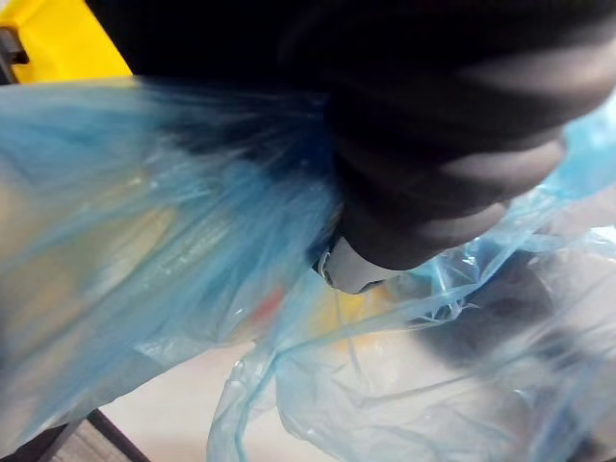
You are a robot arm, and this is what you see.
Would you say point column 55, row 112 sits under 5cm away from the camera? Nope
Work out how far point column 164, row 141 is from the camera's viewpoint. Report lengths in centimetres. Approx. 9.9cm
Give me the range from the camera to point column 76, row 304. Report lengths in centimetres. Approx. 10.7cm
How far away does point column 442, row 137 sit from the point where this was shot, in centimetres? Approx. 6.5cm
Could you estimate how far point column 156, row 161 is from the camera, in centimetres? Approx. 10.2cm
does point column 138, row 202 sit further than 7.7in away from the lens Nope
